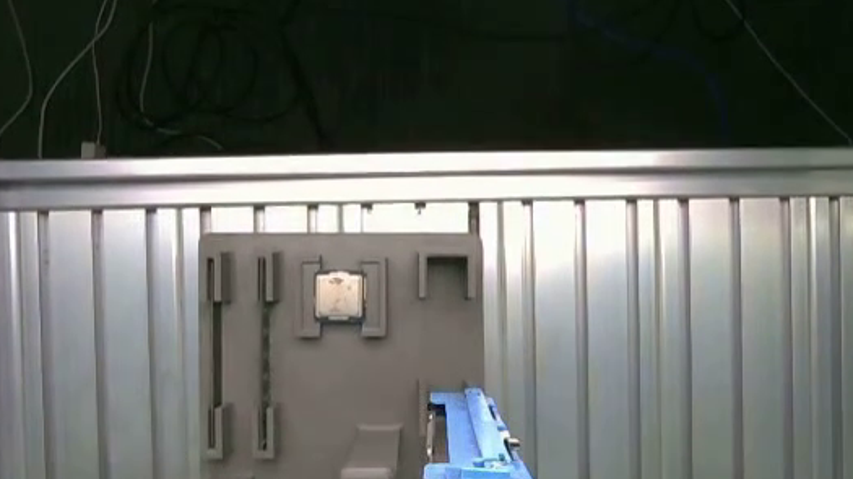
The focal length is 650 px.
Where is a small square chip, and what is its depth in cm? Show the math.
Location: (342, 294)
Opposite edges: (339, 271), (339, 322)
Apparent size = 322 - 271 = 51 px
Real size ~ 3.6 cm
Depth = focal length * real size / apparent size = 650 * 3.6 / 51 = 45.9 cm
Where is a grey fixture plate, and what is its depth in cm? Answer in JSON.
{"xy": [298, 452], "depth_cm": 46.7}
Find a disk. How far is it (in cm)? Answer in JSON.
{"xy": [473, 445], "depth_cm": 16.8}
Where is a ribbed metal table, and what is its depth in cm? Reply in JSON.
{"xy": [707, 380], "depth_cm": 48.5}
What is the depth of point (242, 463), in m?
0.463
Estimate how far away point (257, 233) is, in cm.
47.2
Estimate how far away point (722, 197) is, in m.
0.485
